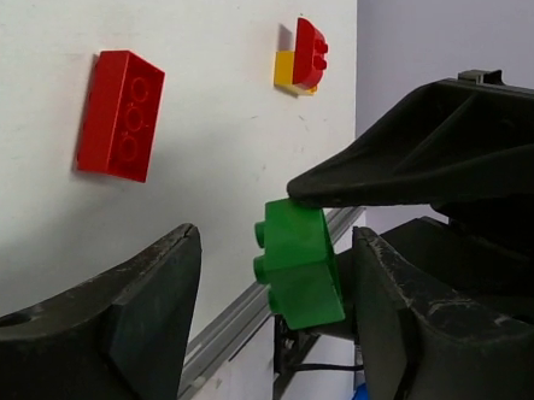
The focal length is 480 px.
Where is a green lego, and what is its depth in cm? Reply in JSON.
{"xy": [298, 268], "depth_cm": 14.3}
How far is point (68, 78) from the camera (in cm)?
23.3
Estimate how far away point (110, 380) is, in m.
0.077
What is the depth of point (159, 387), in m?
0.104
